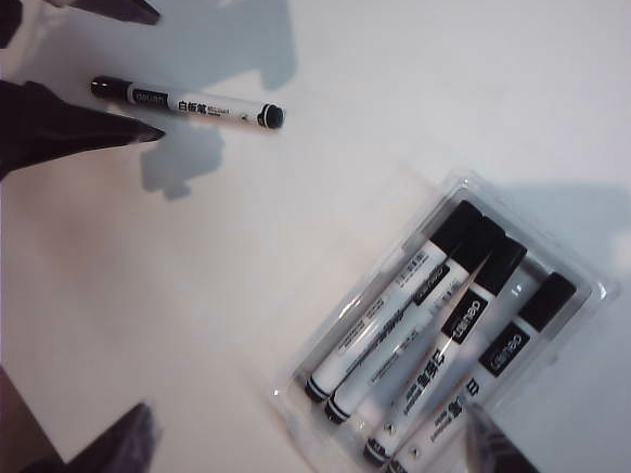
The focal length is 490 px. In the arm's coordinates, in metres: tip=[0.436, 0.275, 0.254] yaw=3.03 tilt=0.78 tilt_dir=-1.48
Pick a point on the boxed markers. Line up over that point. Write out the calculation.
Boxed markers: pixel (417, 321)
Going straight down, the gripper lands at: (406, 347)
Gap right in the picture ≈ 0.006 m
Gap up in the picture ≈ 0.015 m
Picture right, in the arm's axes = (cos(yaw), sin(yaw)) = (cos(3.03), sin(3.03)) = (-0.994, 0.111)
Picture up, in the arm's axes = (-sin(yaw), cos(yaw)) = (-0.111, -0.994)
Move = gap right * picture right + gap up * picture up = 0.006 * (-0.994, 0.111) + 0.015 * (-0.111, -0.994) = (-0.008, -0.014) m
Target = tip + move = (0.436, 0.275) + (-0.008, -0.014) = (0.428, 0.261) m
Length of the move = sqrt((-0.008)^2 + (-0.014)^2) = 0.016 m
Lined up to begin with (within 0.02 m)? 0.016 < 0.02, so yes
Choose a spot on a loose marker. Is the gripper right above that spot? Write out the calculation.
Loose marker: pixel (185, 105)
Going straight down, the gripper lands at: (406, 347)
Gap right in the picture ≈ -0.149 m
Gap up in the picture ≈ 0.154 m
Picture right, in the arm's axes = (cos(yaw), sin(yaw)) = (cos(3.03), sin(3.03)) = (-0.994, 0.111)
Picture up, in the arm's axes = (-sin(yaw), cos(yaw)) = (-0.111, -0.994)
Move = gap right * picture right + gap up * picture up = -0.149 * (-0.994, 0.111) + 0.154 * (-0.111, -0.994) = (0.131, -0.170) m
Target = tip + move = (0.436, 0.275) + (0.131, -0.170) = (0.567, 0.105) m
Length of the move = sqrt(0.131^2 + (-0.170)^2) = 0.215 m
Lined up (within 0.02 m)? 0.215 >= 0.02, so no
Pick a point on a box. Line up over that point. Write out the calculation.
Box: pixel (523, 276)
Going straight down, the gripper lands at: (406, 347)
Gap right in the picture ≈ 0.064 m
Gap up in the picture ≈ 0.040 m
Picture right, in the arm's axes = (cos(yaw), sin(yaw)) = (cos(3.03), sin(3.03)) = (-0.994, 0.111)
Picture up, in the arm's axes = (-sin(yaw), cos(yaw)) = (-0.111, -0.994)
Move = gap right * picture right + gap up * picture up = 0.064 * (-0.994, 0.111) + 0.040 * (-0.111, -0.994) = (-0.068, -0.033) m
Target = tip + move = (0.436, 0.275) + (-0.068, -0.033) = (0.368, 0.242) m
Length of the move = sqrt((-0.068)^2 + (-0.033)^2) = 0.076 m
Lined up to begin with (within 0.02 m)? 0.076 >= 0.02, so no
